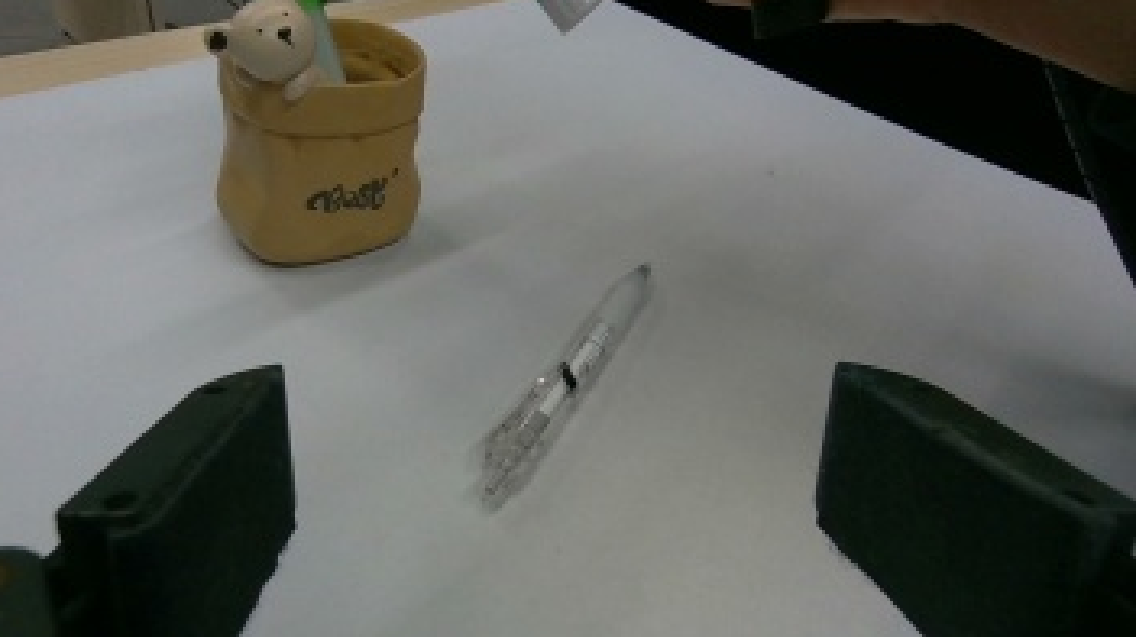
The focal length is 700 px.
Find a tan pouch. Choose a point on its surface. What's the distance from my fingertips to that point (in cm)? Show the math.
Where the fingertips would meet: pixel (565, 392), depth ≈ 11.2 cm
Tan pouch: pixel (318, 185), depth ≈ 26.5 cm
Ahead = object depth − fingertip depth = 26.5 − 11.2 = 15.3 cm
Right of the fingertips ≈ -7.8 cm
Down from the fingertips ≈ -6.9 cm
Distance = √(ahead² + right² + down²) = √(15.3² + (-7.8)² + (-6.9)²) = 18.5 cm
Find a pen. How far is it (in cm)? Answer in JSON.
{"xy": [512, 441], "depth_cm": 23.5}
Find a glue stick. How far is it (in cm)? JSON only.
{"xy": [571, 1], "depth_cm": 24.6}
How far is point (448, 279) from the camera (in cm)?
29.9
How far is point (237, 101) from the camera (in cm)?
24.9
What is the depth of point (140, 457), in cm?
7.3
